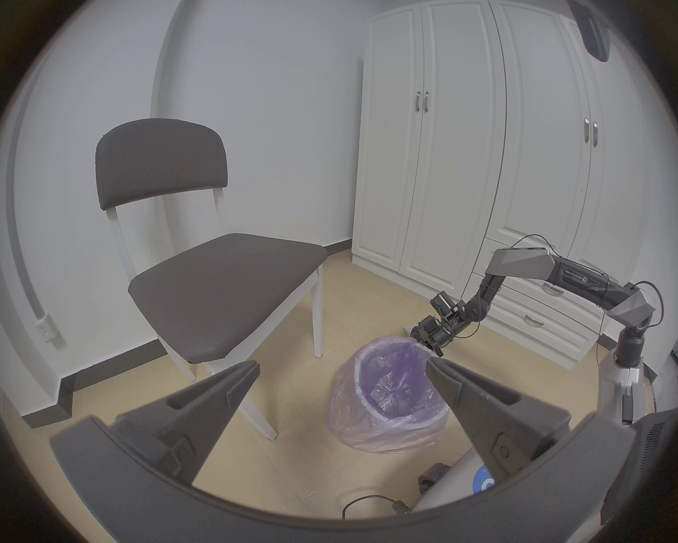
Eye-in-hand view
Along the camera's viewing axis, the point at (487, 346) is 69.2 cm out.
Looking at the point at (272, 414) and the point at (205, 319), what sits nearer the lens is the point at (205, 319).
The estimated distance from the point at (441, 379) to the point at (272, 414) is 59.5 cm.
The actual distance between the point at (205, 319) and the point at (487, 346) is close to 105.4 cm.
The point at (361, 256) has a depth from the camera of 129.3 cm.
From the camera's viewpoint, the closer of the point at (373, 145) and the point at (441, 379) is the point at (441, 379).
The camera sees the point at (440, 379) at a depth of 7.1 cm.
